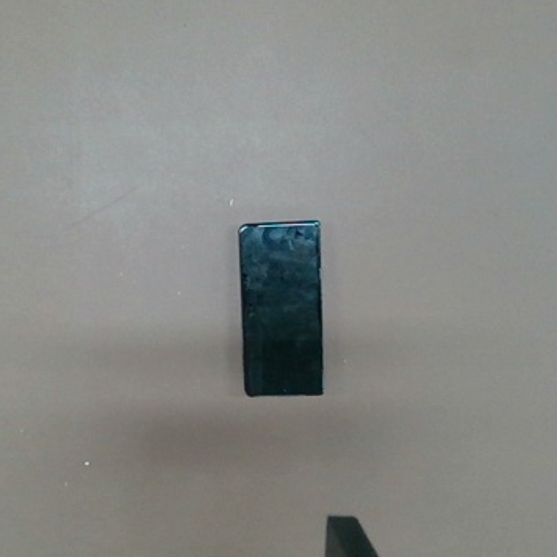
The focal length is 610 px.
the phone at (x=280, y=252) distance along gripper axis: 38.4 cm
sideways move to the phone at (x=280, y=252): 9.2 cm right
